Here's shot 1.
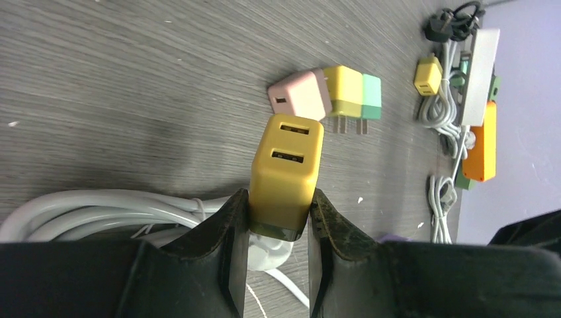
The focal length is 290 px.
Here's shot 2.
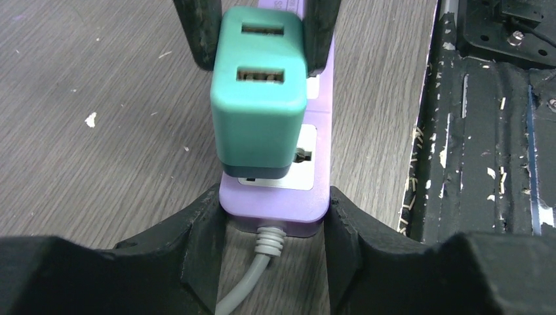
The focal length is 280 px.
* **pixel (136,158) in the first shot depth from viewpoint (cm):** 16.3
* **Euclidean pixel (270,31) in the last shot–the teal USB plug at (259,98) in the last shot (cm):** 2.7
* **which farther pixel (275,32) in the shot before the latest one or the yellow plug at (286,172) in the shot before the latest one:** pixel (275,32) in the shot before the latest one
